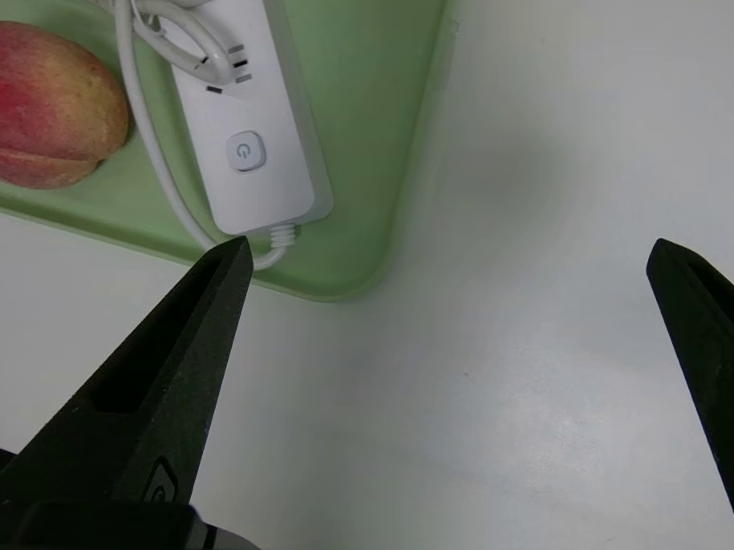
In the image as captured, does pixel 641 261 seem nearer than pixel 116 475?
No

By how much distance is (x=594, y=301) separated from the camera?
0.232 m

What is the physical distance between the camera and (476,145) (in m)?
0.238

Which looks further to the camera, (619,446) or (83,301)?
(83,301)

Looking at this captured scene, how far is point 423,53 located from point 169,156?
0.138m

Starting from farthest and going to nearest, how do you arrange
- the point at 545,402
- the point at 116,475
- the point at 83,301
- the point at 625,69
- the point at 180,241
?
the point at 83,301 → the point at 180,241 → the point at 545,402 → the point at 625,69 → the point at 116,475

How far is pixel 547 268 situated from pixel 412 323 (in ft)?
0.226

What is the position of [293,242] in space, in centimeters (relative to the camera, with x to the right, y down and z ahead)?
(-3.4, -1.5, 24.8)

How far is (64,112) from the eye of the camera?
0.227 m

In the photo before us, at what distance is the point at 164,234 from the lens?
278 mm

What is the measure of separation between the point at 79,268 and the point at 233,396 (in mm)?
111

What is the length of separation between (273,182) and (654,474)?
22.0 centimetres

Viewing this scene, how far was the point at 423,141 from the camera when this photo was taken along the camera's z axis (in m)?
0.243

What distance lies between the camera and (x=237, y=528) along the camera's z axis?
0.288m

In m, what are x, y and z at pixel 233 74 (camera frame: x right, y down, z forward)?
(-0.056, -0.086, 0.226)

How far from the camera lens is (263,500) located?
0.927 ft

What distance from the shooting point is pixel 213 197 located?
0.236 m

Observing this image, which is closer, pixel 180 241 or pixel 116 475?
pixel 116 475

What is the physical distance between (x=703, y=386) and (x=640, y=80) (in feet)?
0.587

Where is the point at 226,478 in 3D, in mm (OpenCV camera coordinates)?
(-76, 111, 287)

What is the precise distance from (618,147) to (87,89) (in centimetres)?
23.5

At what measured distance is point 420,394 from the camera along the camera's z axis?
0.256 meters

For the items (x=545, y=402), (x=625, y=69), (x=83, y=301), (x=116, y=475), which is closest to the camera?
(x=116, y=475)
